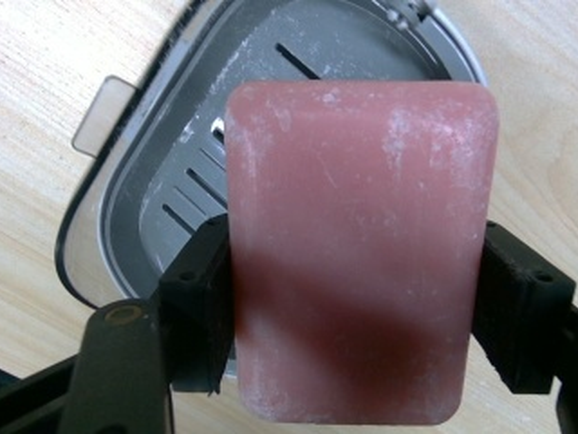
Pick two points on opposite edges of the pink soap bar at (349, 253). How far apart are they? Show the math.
Actual size ~ 4.8 cm
Edges: (232, 253), (479, 253)
Size in the image = 479 - 232 = 247 px
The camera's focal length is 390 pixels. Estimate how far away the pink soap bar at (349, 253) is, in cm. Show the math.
Depth = focal length * actual size / size in the image = 390 * 4.8 / 247 = 7.6 cm
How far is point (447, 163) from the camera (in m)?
0.069
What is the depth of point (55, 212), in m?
0.167
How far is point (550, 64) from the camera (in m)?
0.140
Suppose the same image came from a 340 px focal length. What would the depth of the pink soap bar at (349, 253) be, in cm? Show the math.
Depth = focal length * actual size / size in the image = 340 * 4.8 / 247 = 6.6 cm
